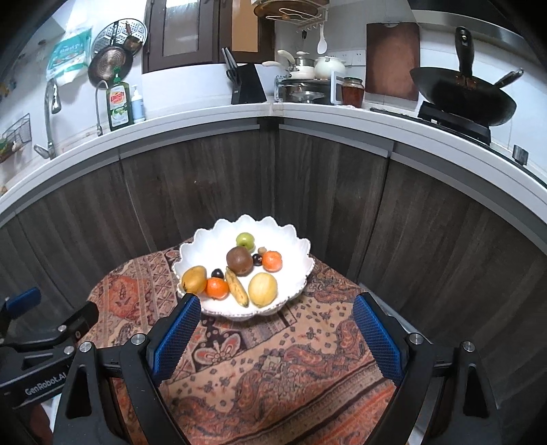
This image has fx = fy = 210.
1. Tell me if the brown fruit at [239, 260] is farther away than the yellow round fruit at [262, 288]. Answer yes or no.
Yes
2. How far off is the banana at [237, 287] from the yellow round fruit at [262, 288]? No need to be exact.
Approximately 5 cm
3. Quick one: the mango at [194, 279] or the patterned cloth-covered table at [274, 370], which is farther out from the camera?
The mango
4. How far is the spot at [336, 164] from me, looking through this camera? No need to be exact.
Approximately 43 cm
